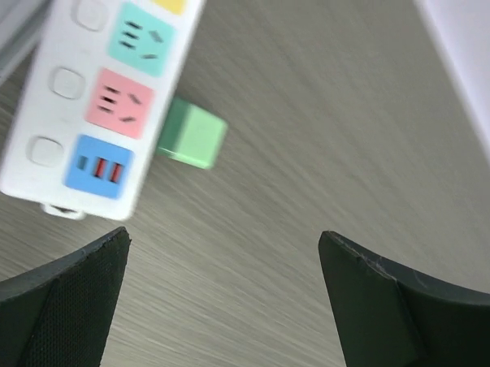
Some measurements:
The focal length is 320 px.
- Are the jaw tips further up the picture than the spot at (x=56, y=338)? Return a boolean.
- True.
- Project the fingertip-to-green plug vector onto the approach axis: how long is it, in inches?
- 3.9 inches along the approach axis.
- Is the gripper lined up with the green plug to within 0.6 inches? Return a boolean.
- False
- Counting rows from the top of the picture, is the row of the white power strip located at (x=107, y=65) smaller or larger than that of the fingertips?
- The row number is smaller for the white power strip located at (x=107, y=65).
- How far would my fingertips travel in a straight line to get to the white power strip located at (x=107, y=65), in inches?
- roughly 5.0 inches
